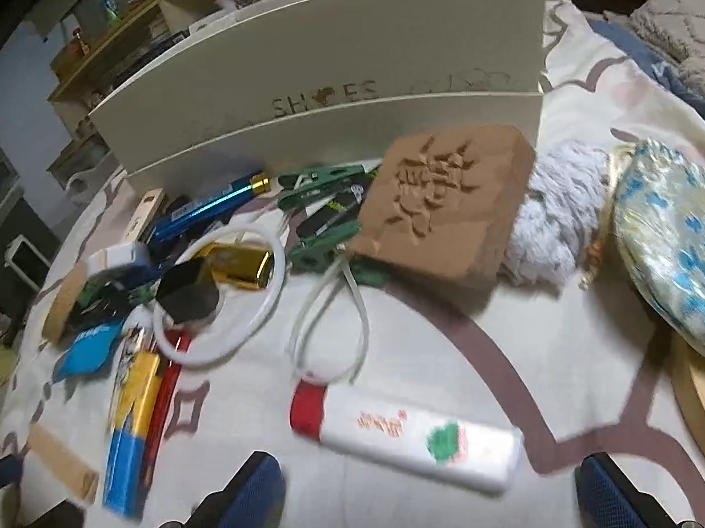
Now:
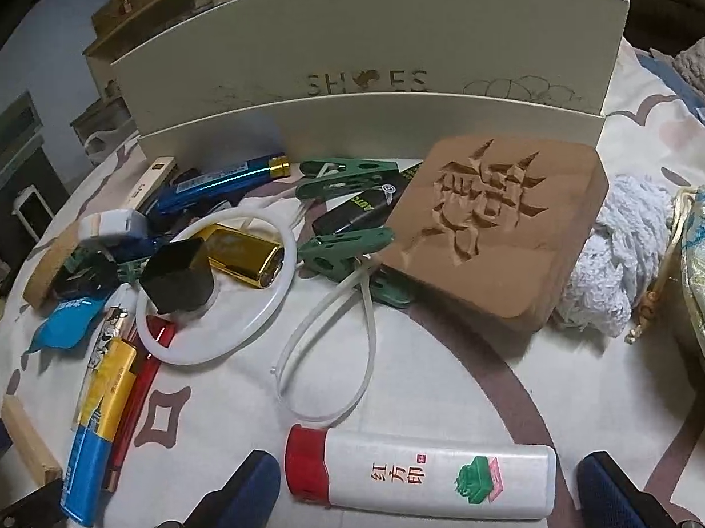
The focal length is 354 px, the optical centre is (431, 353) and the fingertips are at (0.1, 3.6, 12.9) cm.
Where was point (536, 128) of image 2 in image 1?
[477, 115]
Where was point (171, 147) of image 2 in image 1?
[158, 180]
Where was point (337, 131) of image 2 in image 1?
[306, 145]
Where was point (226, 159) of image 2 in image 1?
[211, 184]
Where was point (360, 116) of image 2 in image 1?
[324, 129]
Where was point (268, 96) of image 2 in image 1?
[240, 123]
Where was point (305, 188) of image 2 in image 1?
[286, 200]
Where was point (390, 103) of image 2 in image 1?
[348, 114]
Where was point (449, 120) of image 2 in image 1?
[401, 121]
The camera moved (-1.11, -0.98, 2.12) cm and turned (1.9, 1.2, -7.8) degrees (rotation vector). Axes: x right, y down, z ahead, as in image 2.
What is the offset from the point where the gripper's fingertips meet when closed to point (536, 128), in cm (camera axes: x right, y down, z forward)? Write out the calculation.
Same point in image 1: (477, 115)
Lens distortion: too large to triangulate
Depth by eye: about 14.4 cm
Right of the camera: about 5.2 cm
Down from the camera: about -11.2 cm
From the fingertips = (right, down, depth) - fingertips = (5.2, -11.2, 14.4) - (0.1, 3.6, 12.9) = (5.1, -14.8, 1.5) cm
Between the fingers? no
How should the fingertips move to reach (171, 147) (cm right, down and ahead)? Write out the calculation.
Same point in image 1: (158, 180)
Lens distortion: too large to triangulate
Depth by eye: about 16.1 cm
Right of the camera: about -17.9 cm
Down from the camera: about -14.2 cm
From the fingertips = (right, down, depth) - fingertips = (-17.9, -14.2, 16.1) - (0.1, 3.6, 12.9) = (-18.0, -17.8, 3.2) cm
Between the fingers? no
